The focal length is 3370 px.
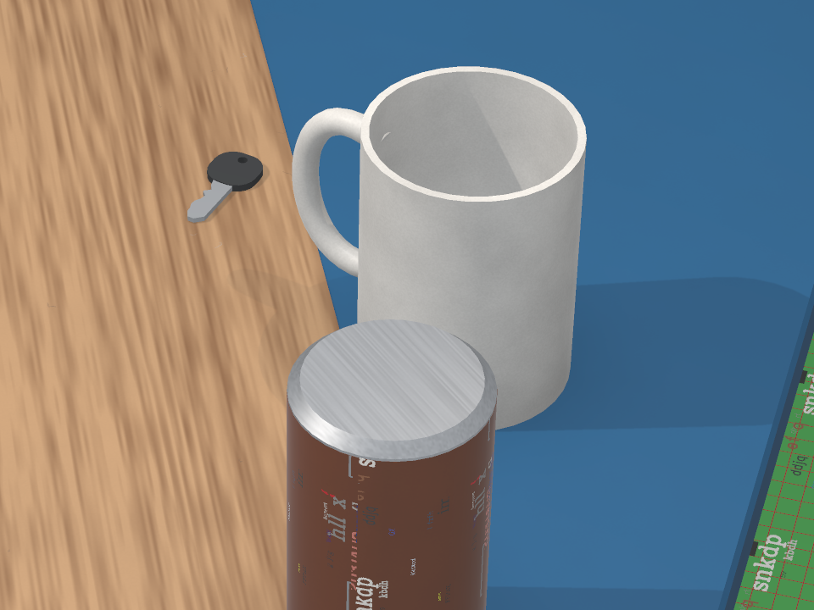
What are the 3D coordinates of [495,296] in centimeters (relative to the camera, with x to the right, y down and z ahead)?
(3.1, -0.3, 117.9)

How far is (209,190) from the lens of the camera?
131.9 cm

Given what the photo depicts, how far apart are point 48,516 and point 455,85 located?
0.212 m

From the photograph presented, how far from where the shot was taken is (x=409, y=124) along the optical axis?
1215mm

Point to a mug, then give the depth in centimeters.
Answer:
(464, 243), 116.2 centimeters

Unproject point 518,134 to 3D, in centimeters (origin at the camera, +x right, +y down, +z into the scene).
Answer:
(4.0, -6.2, 122.2)

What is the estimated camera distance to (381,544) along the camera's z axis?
1.053 metres

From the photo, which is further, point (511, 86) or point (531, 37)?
point (531, 37)

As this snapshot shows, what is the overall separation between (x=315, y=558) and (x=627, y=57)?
39.6 centimetres

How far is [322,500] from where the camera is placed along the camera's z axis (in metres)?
1.052

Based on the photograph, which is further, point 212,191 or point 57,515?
point 212,191

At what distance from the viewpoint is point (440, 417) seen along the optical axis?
40.94 inches

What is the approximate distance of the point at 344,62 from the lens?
54.84 inches

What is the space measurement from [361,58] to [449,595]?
0.375 meters

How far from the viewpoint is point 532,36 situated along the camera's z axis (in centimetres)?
141.1

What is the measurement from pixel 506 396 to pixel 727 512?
0.295ft

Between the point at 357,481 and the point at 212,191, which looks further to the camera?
the point at 212,191

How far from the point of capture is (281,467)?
1.201m
